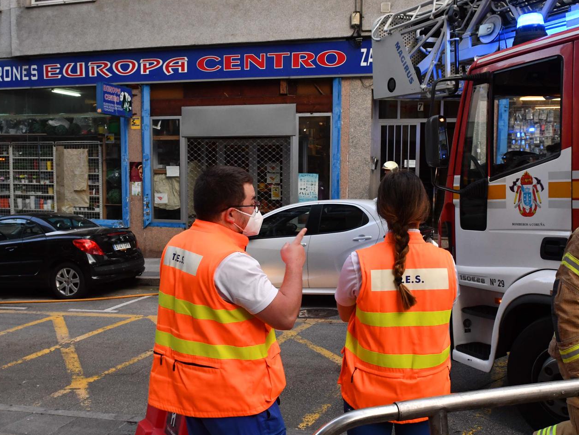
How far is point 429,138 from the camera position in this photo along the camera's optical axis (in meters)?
5.14

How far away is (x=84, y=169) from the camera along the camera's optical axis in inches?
656

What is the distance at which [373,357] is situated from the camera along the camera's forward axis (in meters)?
2.77

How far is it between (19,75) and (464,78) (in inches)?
576

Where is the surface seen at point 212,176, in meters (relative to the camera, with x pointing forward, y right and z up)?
(2.79, -0.32, 0.17)

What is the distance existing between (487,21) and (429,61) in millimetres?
854

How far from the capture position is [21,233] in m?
11.6

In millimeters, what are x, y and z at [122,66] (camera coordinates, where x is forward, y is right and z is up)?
(16004, -3980, 3593)

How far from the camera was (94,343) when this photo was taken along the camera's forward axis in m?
7.91

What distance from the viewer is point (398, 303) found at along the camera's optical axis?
2.74m

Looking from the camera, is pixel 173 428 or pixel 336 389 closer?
pixel 173 428

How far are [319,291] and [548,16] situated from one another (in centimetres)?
517

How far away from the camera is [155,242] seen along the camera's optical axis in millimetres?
15997

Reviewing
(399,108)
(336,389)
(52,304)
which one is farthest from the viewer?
(399,108)

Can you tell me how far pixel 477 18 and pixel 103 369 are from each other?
16.5ft

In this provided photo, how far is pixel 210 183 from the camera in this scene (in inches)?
109

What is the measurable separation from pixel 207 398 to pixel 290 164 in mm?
12436

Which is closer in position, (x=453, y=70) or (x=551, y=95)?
(x=551, y=95)

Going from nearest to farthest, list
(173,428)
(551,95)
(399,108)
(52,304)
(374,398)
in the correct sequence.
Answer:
1. (374,398)
2. (173,428)
3. (551,95)
4. (52,304)
5. (399,108)

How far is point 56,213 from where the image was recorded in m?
16.3

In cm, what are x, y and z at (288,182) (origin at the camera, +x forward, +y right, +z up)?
(1502, -3, 78)

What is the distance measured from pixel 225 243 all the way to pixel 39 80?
1572 cm

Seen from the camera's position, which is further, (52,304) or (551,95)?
(52,304)
